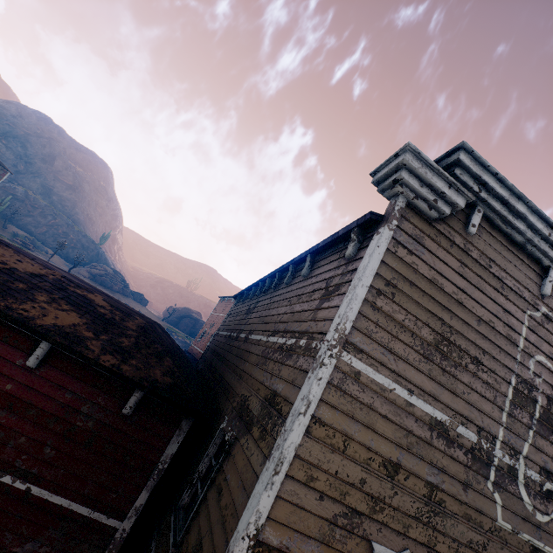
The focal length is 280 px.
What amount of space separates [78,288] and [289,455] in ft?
21.0

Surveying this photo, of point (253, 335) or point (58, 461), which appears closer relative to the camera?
point (58, 461)

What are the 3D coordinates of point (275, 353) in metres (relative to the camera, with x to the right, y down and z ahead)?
(-0.01, 1.40, 5.06)

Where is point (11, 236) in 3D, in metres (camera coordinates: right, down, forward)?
(-38.97, -5.87, 41.30)

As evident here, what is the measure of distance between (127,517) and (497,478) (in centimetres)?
597

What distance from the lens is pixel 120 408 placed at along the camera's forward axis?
202 inches

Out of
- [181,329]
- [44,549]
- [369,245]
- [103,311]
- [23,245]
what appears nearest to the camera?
[369,245]

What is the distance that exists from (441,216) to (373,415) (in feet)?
10.3

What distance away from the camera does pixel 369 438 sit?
3.45m

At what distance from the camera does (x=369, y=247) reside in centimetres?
408

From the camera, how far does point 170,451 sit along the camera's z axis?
17.2ft

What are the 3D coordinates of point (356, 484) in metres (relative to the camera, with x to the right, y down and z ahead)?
(0.95, 2.46, 3.29)

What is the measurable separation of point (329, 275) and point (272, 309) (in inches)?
103

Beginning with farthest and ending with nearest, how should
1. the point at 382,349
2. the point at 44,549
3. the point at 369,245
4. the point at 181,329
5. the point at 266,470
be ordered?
the point at 181,329 > the point at 44,549 > the point at 369,245 > the point at 382,349 > the point at 266,470

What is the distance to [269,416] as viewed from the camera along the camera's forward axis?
12.5 feet

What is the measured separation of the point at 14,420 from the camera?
464 centimetres

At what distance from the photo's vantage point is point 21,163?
193ft

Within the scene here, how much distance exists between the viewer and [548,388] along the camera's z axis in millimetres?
4633

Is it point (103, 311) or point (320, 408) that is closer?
point (320, 408)

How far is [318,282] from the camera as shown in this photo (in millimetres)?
5271

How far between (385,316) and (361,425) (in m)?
1.43

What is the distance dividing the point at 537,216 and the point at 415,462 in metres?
4.56
